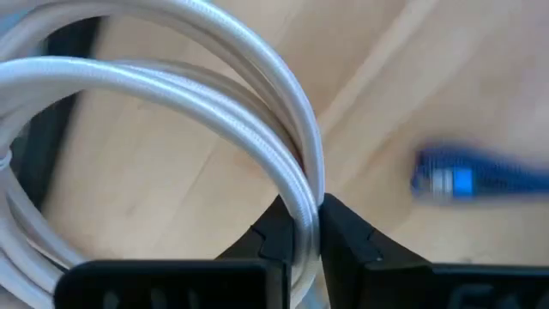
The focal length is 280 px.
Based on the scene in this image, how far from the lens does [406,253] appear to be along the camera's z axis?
62mm

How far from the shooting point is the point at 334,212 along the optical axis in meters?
0.09

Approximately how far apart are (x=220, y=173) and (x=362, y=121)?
10.7 centimetres

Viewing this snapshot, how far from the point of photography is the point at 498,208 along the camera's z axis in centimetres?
18.6

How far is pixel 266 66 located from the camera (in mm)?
81

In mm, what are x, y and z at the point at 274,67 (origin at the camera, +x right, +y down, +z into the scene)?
(-1, -26, 81)

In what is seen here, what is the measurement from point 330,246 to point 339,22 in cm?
12.9

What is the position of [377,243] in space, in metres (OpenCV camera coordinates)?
(0.024, 0.021, 0.066)

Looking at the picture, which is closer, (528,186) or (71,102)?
(528,186)

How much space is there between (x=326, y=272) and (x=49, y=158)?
0.754ft

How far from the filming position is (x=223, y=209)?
220mm

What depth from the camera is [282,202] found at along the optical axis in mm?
93

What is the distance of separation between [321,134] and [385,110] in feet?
0.14

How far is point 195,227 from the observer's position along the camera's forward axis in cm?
23.1

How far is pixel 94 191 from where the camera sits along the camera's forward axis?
232 millimetres

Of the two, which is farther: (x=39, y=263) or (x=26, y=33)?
(x=39, y=263)

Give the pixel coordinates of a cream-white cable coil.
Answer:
(215, 95)

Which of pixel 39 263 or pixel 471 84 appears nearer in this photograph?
pixel 39 263
